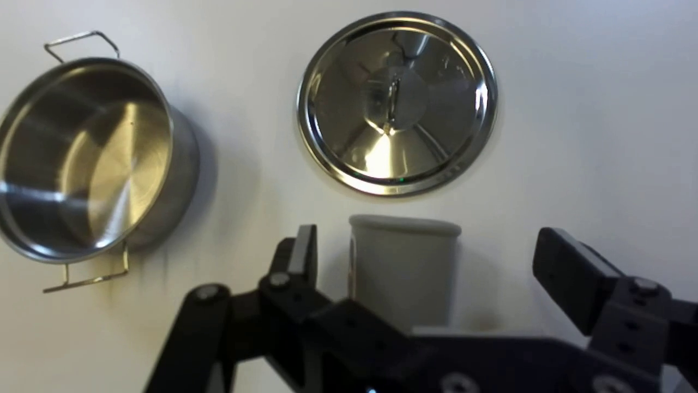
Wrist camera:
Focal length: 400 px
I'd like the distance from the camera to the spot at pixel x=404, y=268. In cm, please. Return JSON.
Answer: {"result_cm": 15.0}
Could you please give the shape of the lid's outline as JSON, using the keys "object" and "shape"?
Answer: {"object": "lid", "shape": "round"}
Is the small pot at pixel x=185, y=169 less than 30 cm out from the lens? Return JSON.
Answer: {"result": true}
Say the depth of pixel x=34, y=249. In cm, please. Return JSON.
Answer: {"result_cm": 18.1}
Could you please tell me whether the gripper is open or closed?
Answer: It is open.
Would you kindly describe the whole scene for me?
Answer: A shiny metal pot with two wire handles stands on a white surface at the left, and a matching metal lid lies at the top centre. Below the lid is a pale grey, cup-like container, partly hidden by the black gripper that reaches in from the bottom of the view.
